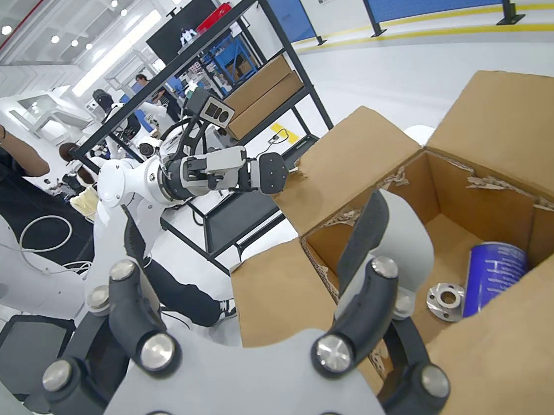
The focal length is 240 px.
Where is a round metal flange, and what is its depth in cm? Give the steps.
Location: (444, 298)
Edges: (442, 319), (447, 283)
Apparent span = √((447 − 442)² + (319 − 283)²) = 36 px
Physical span ≈ 5.1 cm
Depth = focal length × physical span / apparent span = 240 × 5.1 / 36 = 34.0 cm
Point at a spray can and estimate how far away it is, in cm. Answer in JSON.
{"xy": [496, 264], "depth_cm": 27.9}
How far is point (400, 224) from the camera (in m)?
0.08
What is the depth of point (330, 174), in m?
0.39
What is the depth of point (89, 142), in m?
0.73
